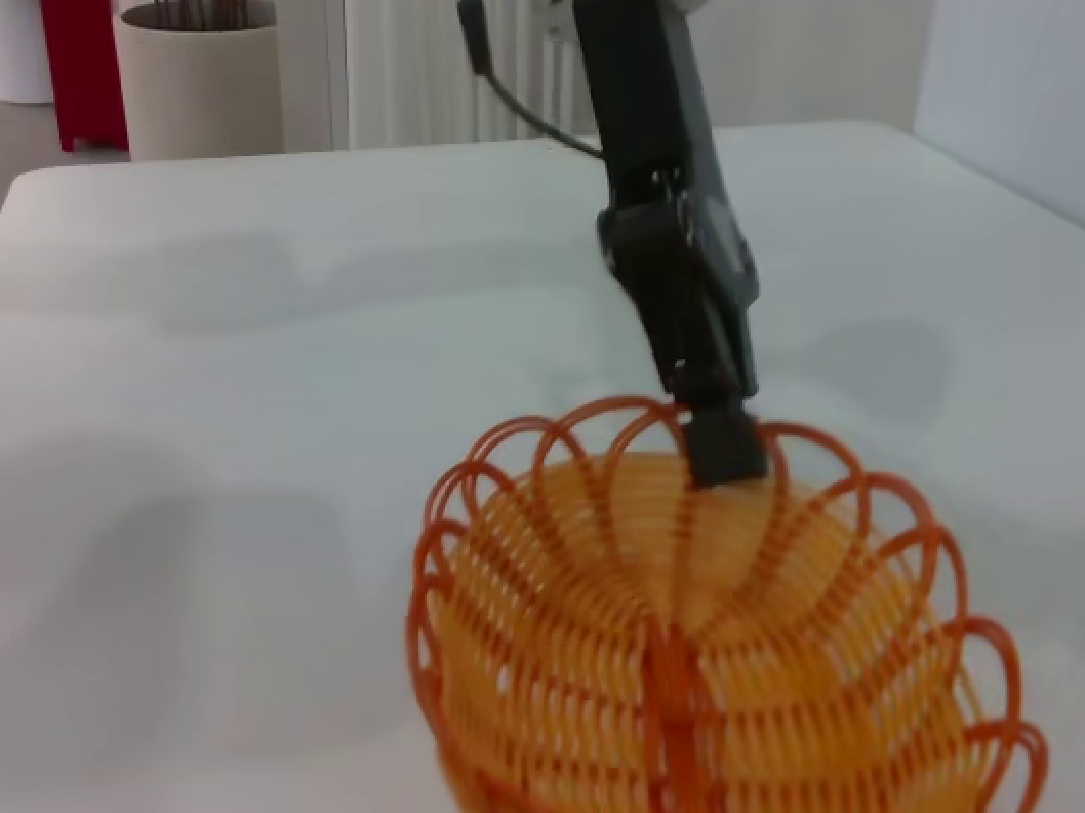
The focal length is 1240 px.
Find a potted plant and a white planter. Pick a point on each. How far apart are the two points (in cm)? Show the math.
Potted plant: pixel (197, 48), depth ≈ 238.1 cm
White planter: pixel (202, 93), depth ≈ 243.0 cm
Gap in the image plane ≈ 7.7 cm
Depth gap = 243.0 − 238.1 = 4.9 cm
Total distance = √(gap in the image plane² + depth gap²) = √(7.7² + 4.9²) = 9.1 cm
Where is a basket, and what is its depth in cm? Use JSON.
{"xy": [579, 649], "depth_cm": 34.9}
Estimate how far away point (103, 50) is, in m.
2.879
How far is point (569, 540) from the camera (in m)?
0.369
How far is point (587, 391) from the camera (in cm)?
53.3
